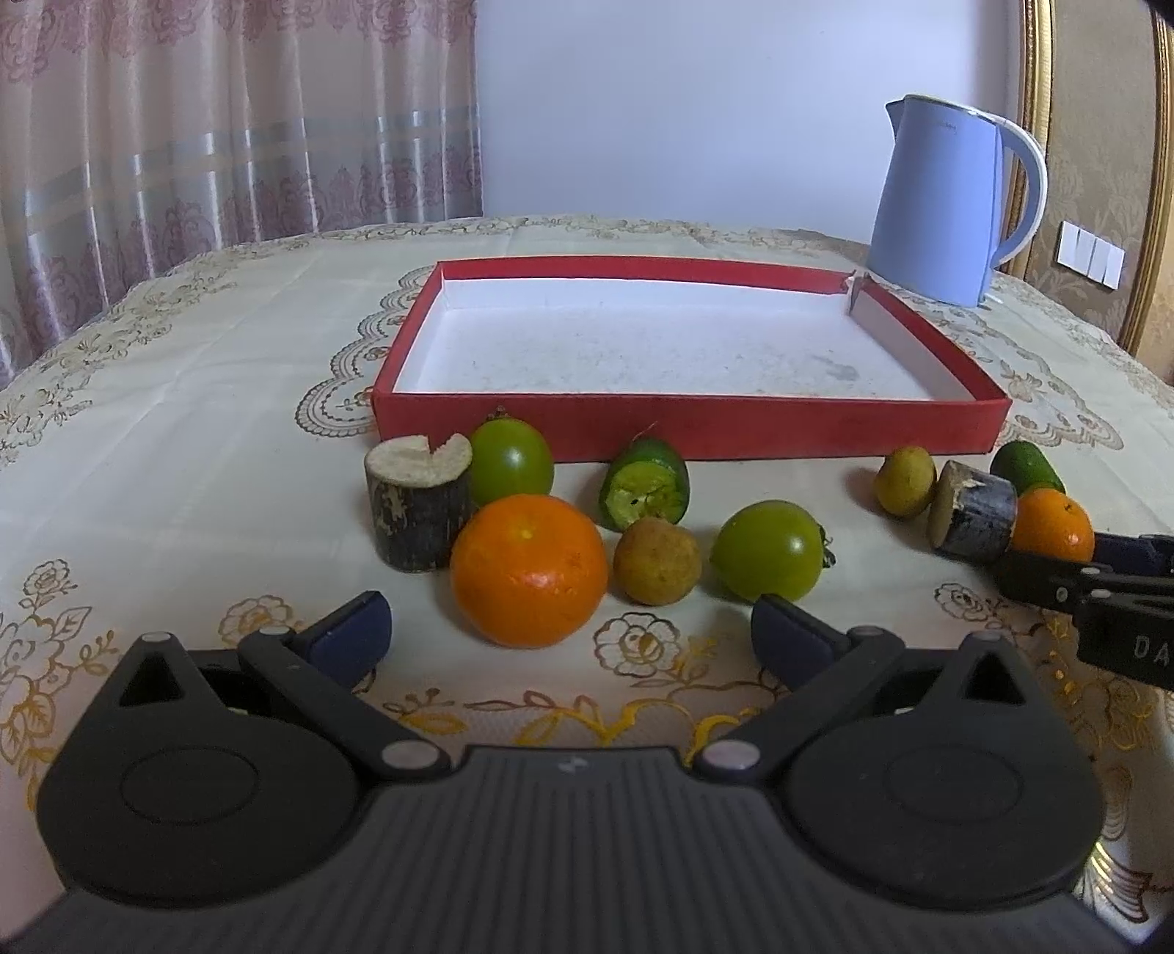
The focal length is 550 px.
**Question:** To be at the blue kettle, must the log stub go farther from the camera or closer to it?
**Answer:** farther

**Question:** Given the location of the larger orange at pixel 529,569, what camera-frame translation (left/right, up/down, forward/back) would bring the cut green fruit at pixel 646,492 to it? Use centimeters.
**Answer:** 3.5 centimeters to the left, then 1.7 centimeters down, then 4.2 centimeters back

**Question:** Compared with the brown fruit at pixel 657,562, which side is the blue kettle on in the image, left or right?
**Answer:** right

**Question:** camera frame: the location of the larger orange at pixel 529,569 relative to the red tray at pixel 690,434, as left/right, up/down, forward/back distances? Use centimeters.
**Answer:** 5.6 centimeters to the left, then 3.8 centimeters down, then 7.5 centimeters back

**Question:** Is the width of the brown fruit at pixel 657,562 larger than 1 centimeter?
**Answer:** yep

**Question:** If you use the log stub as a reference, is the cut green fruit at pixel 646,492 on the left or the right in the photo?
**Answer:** right

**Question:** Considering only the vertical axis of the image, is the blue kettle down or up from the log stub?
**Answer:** up

